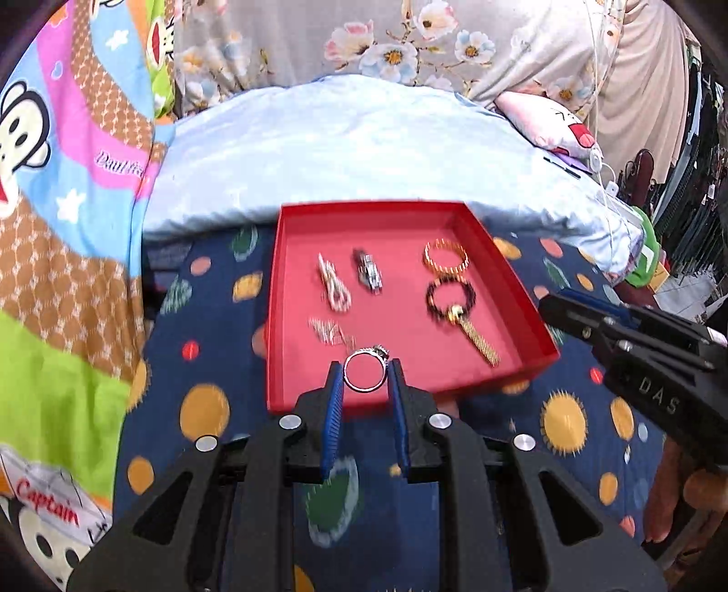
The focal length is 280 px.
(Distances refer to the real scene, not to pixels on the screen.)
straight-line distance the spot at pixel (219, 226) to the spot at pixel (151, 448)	28.4 cm
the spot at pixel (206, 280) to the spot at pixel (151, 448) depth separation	13.2 cm
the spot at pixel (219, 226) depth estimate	33.4 cm
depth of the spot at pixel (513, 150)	62.8 cm
